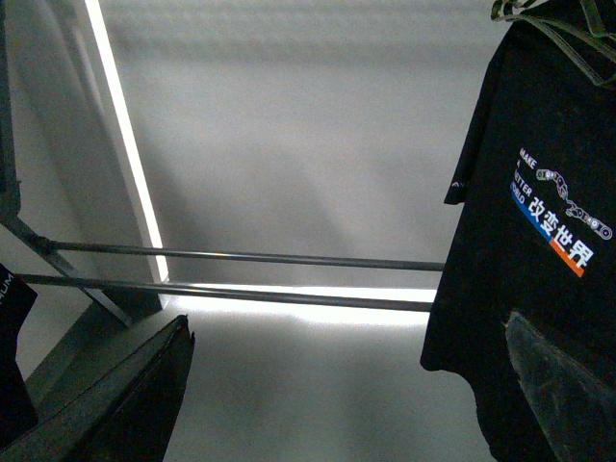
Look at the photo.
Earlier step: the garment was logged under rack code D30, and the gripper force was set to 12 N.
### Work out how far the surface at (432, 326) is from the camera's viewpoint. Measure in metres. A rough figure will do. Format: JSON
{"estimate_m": 0.83}

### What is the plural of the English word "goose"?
Geese.

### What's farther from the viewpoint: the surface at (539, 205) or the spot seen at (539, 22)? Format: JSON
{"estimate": "surface at (539, 205)"}

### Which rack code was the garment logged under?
D30

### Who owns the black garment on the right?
Can't tell from the photo.

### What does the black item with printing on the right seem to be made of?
Fabric.

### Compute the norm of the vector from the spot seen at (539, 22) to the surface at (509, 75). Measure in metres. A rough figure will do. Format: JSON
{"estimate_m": 0.17}

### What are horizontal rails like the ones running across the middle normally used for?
Hanging or supporting things.

